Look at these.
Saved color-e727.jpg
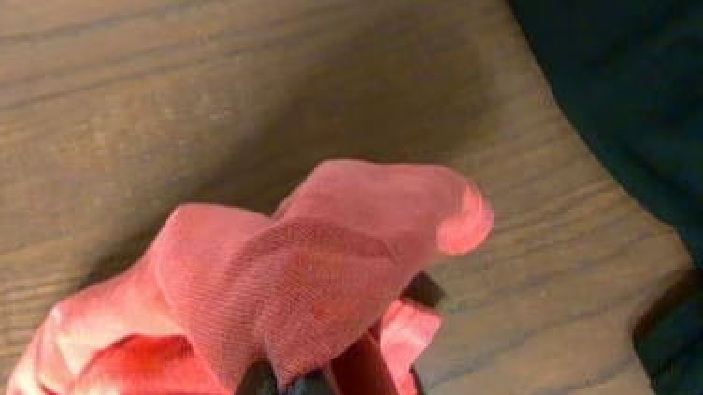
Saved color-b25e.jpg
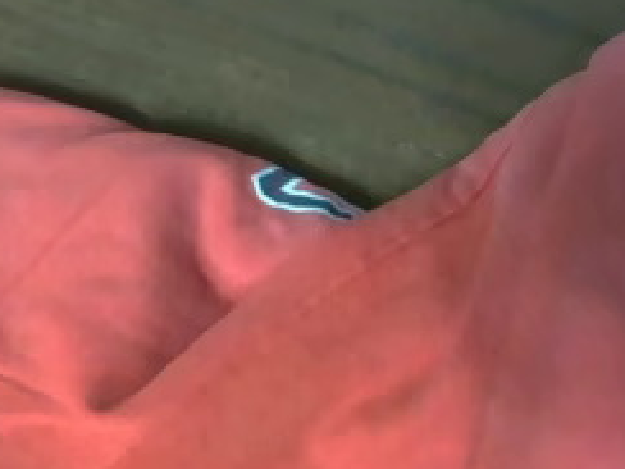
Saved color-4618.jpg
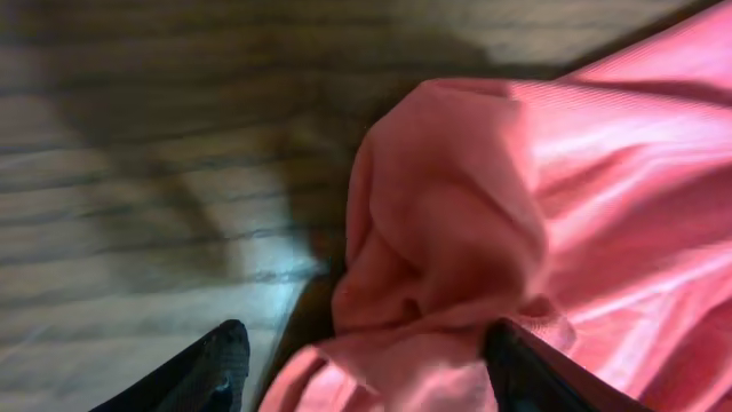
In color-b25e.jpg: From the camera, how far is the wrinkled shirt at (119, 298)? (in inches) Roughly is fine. 9 inches
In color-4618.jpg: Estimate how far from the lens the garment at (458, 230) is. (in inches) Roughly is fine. 4 inches
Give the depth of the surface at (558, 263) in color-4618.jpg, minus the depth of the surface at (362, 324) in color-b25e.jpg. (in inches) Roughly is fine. -3 inches
